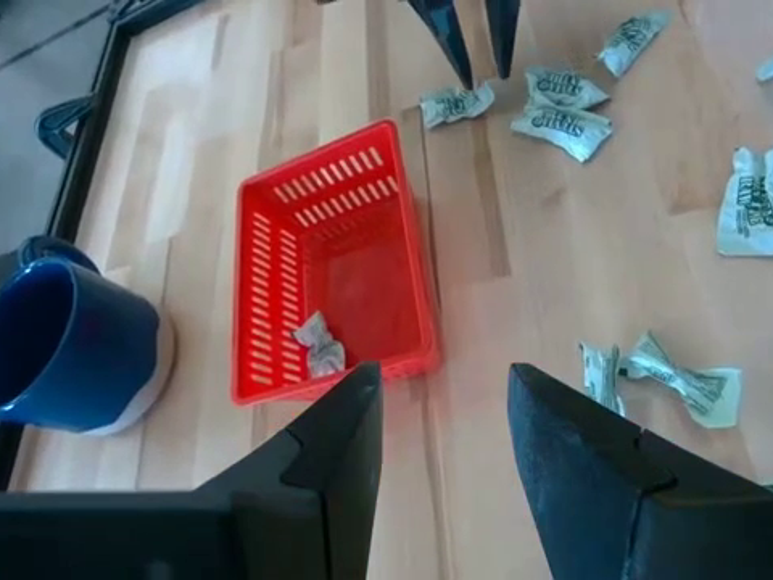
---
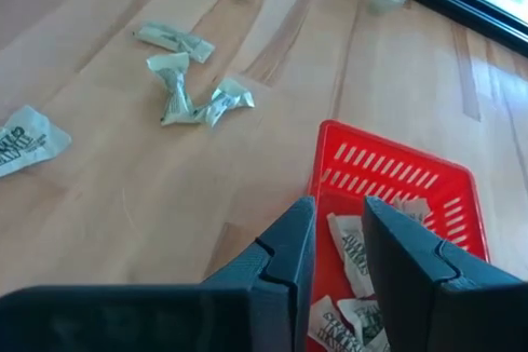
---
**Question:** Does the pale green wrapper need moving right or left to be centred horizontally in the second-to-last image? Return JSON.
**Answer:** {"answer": "left"}

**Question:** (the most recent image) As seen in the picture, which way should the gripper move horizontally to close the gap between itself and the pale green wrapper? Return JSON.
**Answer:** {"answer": "left"}

